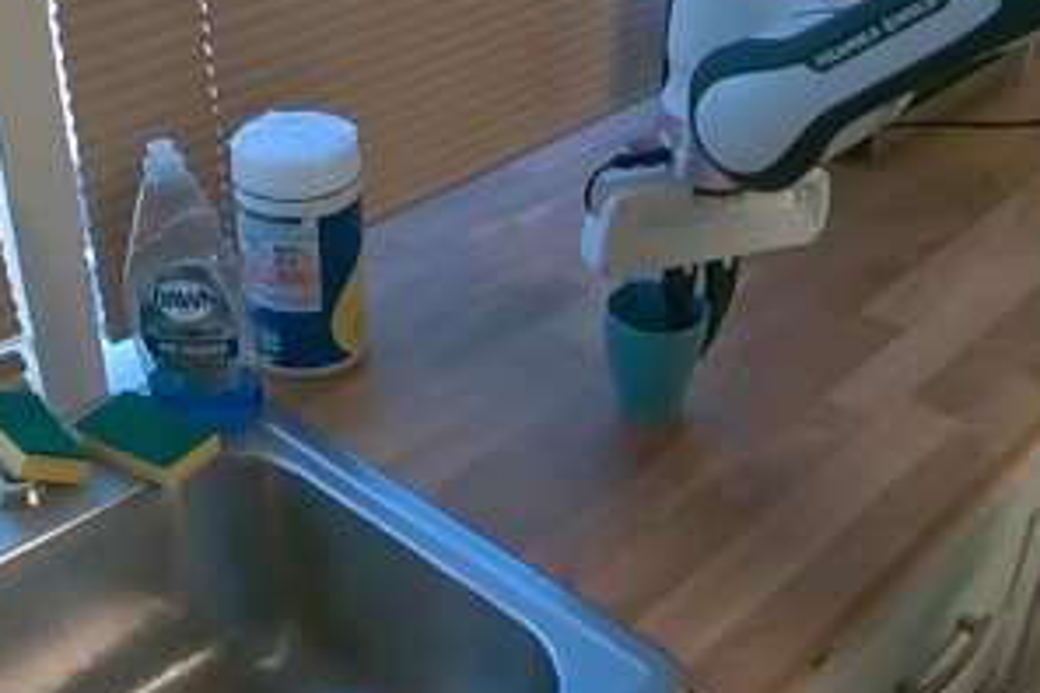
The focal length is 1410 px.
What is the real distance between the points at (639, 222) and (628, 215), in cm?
1.4
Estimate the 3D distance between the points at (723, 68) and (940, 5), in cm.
14.1
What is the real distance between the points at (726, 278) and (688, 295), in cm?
3.4
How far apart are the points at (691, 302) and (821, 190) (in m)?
0.132
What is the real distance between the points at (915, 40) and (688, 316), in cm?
36.9
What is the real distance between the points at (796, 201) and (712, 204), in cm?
7.2
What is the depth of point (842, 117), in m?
0.846
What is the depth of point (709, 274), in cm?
112.0
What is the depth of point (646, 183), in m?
1.041
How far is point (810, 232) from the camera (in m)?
1.109
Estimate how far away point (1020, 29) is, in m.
0.771
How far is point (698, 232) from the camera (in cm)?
107.6
